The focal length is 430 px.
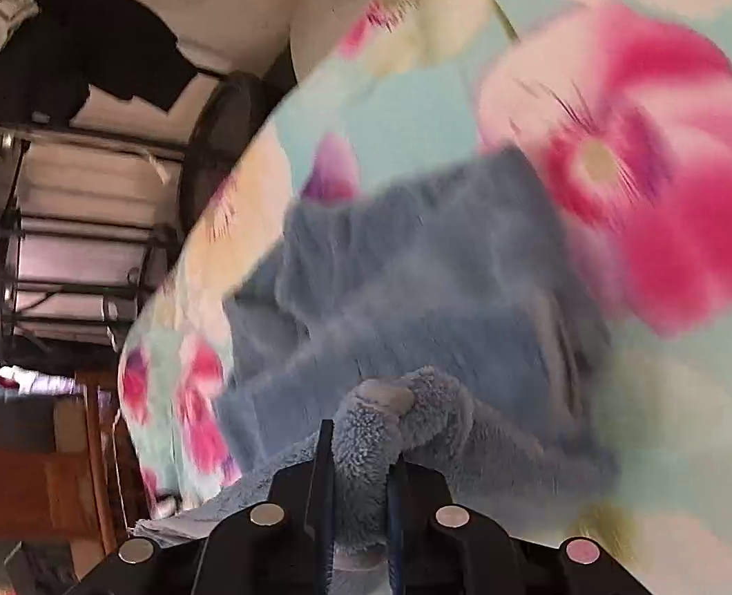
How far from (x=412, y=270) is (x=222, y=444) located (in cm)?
35.4

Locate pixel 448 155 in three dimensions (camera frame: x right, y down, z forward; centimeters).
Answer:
(5.5, -9.5, 27.1)

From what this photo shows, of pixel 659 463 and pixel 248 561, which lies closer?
pixel 248 561

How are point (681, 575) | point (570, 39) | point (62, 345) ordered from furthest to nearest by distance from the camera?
1. point (62, 345)
2. point (570, 39)
3. point (681, 575)

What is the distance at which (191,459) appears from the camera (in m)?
0.535

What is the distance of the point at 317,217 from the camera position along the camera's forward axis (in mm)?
328

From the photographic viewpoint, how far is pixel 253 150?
17.06 inches

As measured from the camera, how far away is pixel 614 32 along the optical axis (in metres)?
0.180

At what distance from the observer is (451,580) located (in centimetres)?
6.2

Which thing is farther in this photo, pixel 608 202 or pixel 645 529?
pixel 608 202

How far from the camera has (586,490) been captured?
17.9 cm

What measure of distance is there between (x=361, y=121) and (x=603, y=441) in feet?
0.942

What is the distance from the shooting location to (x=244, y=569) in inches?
2.29

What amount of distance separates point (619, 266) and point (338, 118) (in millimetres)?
259

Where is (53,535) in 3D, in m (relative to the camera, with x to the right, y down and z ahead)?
(-0.634, 0.468, 0.582)

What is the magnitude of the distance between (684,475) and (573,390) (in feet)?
0.247

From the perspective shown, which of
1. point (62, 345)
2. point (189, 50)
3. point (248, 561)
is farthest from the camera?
point (62, 345)

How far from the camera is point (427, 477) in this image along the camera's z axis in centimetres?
9.1

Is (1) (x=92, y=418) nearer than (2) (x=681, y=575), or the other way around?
(2) (x=681, y=575)

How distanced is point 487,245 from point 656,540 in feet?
0.601

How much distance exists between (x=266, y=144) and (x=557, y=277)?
331 mm

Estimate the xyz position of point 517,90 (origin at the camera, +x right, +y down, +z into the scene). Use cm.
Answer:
(9.4, -13.0, 23.1)

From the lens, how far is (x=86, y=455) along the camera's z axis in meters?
0.713
